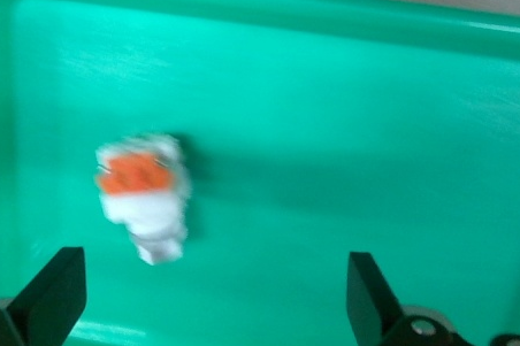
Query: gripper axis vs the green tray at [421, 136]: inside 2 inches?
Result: No
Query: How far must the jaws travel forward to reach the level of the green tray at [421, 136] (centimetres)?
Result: 6.8
